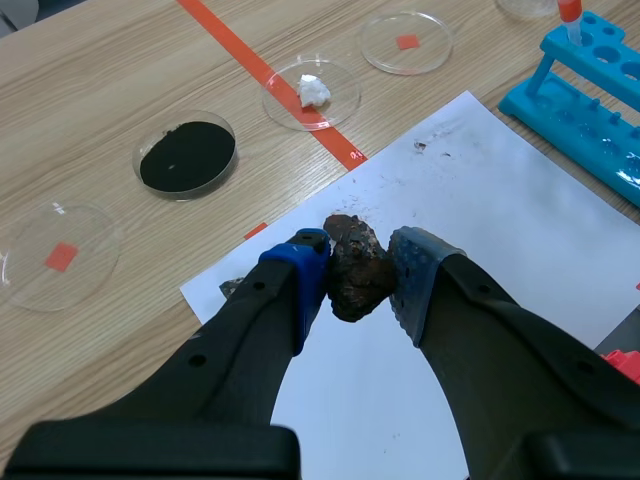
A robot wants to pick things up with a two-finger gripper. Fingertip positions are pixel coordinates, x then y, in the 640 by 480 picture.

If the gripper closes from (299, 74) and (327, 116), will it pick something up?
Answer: Yes

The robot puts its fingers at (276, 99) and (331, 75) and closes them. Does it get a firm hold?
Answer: Yes

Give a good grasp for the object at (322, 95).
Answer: [[312, 72], [312, 120]]

